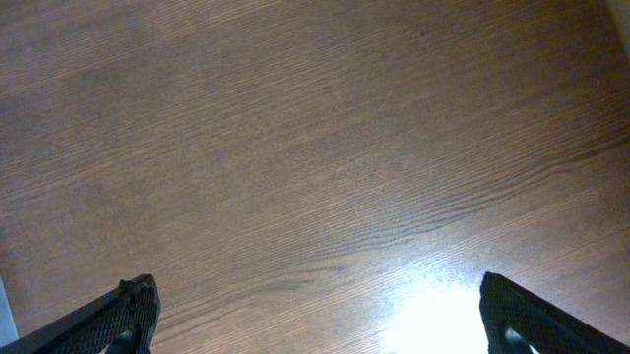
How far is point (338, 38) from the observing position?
328mm

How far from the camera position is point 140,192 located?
0.311m

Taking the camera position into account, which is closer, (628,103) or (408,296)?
(408,296)

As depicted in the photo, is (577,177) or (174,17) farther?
(577,177)

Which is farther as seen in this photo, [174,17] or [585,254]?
[585,254]

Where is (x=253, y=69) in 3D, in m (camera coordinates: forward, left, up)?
(0.321, 0.059, 0.107)

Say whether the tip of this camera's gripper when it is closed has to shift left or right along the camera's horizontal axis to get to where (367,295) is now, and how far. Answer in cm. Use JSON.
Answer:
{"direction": "right", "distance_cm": 5.6}

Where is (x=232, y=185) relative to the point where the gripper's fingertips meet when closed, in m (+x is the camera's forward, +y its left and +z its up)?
(0.222, 0.078, 0.025)

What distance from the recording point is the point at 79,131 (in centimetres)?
30.8

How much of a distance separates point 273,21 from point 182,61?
0.327 ft

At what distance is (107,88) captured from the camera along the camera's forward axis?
31.1 centimetres

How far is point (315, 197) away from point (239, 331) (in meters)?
0.153

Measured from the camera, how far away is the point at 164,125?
0.314 metres

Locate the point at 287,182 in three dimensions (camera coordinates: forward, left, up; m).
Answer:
(0.320, 0.024, -0.007)

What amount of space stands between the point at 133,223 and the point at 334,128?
21.9 cm

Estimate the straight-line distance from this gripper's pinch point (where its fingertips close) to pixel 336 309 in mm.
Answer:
248

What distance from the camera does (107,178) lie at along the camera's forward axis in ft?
1.013

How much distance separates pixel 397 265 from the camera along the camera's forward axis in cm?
32.6

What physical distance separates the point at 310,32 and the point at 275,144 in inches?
4.73

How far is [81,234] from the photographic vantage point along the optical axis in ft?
1.003

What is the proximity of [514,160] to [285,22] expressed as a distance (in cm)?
28.0

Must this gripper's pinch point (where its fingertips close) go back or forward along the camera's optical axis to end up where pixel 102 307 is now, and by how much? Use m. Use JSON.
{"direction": "back", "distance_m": 0.020}

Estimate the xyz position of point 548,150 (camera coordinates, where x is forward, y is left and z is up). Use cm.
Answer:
(34.0, -25.5, 2.7)

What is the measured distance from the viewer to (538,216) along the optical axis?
13.30 inches

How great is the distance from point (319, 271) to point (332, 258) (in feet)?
0.062
